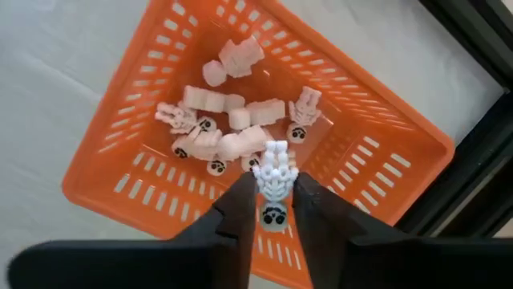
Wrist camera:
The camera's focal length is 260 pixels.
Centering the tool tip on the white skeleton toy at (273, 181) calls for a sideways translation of 0.3 cm to the left.
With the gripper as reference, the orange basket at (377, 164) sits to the right.
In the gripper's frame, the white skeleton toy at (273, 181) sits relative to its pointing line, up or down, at 0.7 cm up.
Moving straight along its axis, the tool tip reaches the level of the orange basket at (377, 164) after 5.0 cm.
